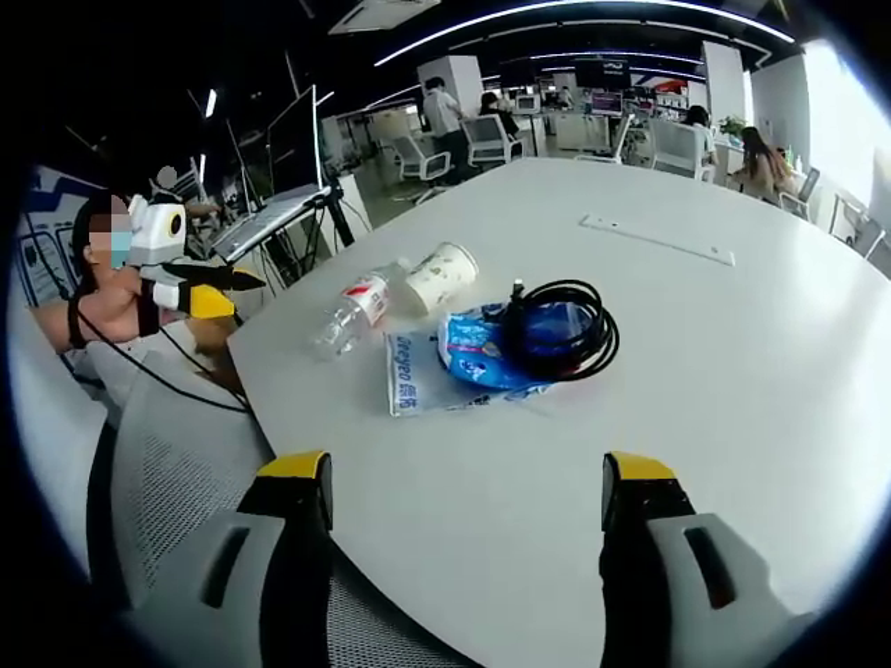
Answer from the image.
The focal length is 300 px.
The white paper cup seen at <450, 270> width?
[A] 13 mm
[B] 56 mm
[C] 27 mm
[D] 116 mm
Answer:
[B] 56 mm
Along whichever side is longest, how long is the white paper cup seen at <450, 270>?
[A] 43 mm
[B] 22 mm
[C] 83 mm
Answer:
[C] 83 mm
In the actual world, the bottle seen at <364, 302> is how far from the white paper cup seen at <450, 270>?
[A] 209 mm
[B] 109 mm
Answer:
[B] 109 mm
